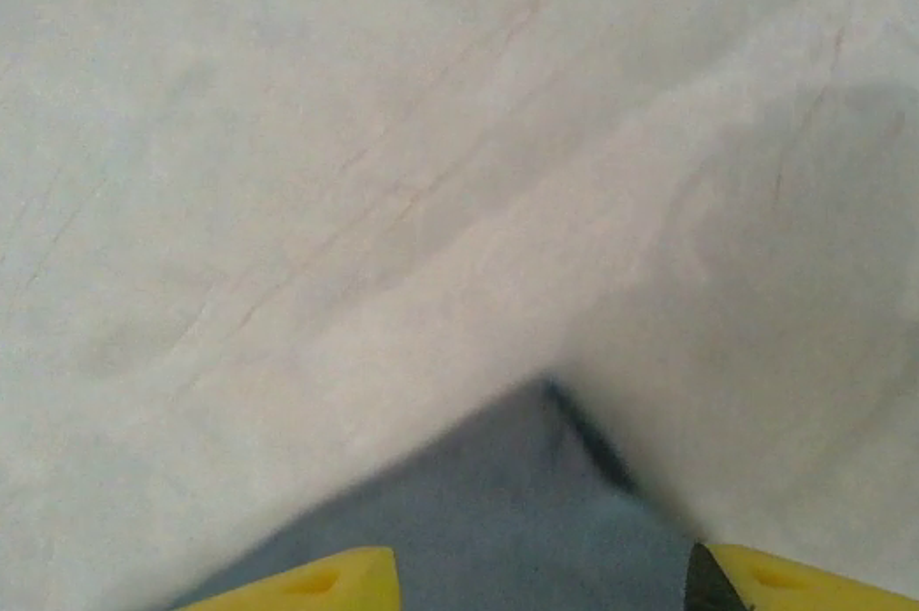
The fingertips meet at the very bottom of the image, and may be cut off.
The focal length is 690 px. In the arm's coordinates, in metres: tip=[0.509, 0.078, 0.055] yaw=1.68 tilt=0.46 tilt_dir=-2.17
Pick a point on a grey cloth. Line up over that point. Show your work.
Grey cloth: at (542, 578)
Going straight down, the gripper lands at: (611, 481)
Error right in the image ≈ -0.014 m
Error up in the image ≈ -0.023 m
Image right, in the arm's axes = (cos(yaw), sin(yaw)) = (cos(1.68), sin(1.68)) = (-0.109, 0.994)
Image up, in the arm's axes = (-sin(yaw), cos(yaw)) = (-0.994, -0.109)
Move = error right × image right + error up × image up = -0.014 × (-0.109, 0.994) + (-0.023) × (-0.994, -0.109) = (0.024, -0.011) m
New position = tip + move = (0.509, 0.078) + (0.024, -0.011) = (0.533, 0.067) m
Length of the move = √(0.024² + (-0.011)²) = 0.026 m
Lined up before moving (within 0.02 m)? 0.026 ≥ 0.02, so no
